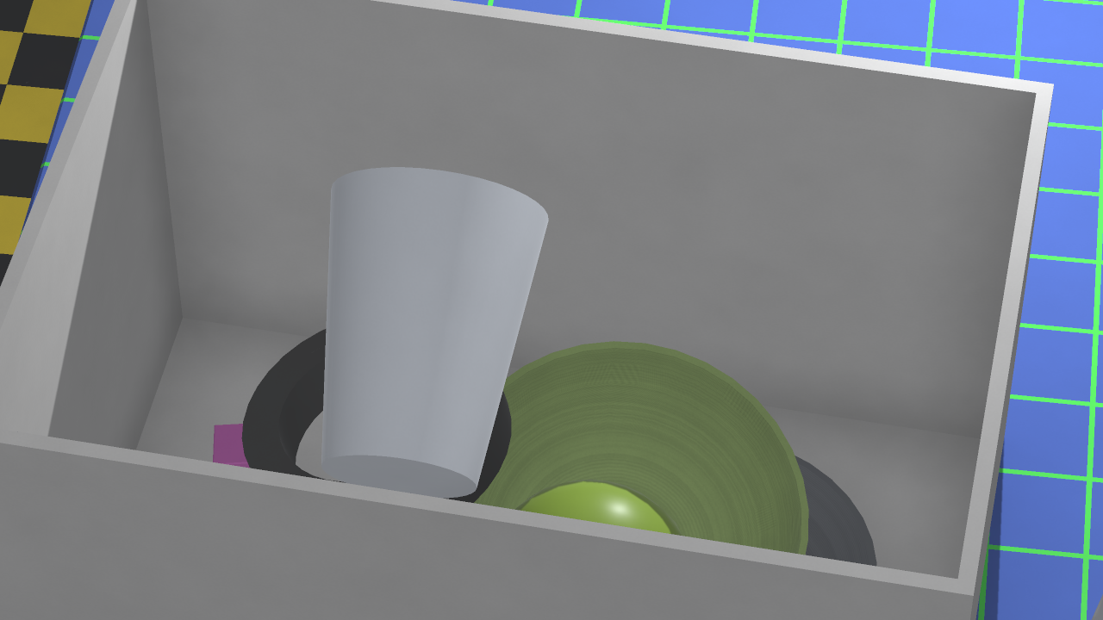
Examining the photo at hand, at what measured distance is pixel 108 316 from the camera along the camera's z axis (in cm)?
156.6

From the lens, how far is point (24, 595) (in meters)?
1.441

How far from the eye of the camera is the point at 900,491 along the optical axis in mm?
1634

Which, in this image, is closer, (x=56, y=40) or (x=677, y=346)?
(x=677, y=346)

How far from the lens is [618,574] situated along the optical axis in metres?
1.357

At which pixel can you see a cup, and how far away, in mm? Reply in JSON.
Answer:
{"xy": [421, 324], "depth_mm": 1429}

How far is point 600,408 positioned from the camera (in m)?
1.574

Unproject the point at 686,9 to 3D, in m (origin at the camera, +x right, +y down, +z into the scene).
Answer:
(0.066, -0.148, 1.838)

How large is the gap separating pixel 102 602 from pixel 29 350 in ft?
0.336

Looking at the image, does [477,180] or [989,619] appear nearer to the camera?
[477,180]

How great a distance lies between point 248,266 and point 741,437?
0.814ft

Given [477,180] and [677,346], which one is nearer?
[477,180]

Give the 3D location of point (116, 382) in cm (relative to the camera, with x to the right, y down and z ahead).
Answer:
(-18.5, 3.1, 159.7)

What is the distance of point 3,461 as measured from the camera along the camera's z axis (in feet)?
4.525

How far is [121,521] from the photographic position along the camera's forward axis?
139.3cm

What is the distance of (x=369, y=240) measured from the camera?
144.2cm

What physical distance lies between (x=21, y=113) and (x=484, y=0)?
3.155 feet

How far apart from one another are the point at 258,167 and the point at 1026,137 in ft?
1.097
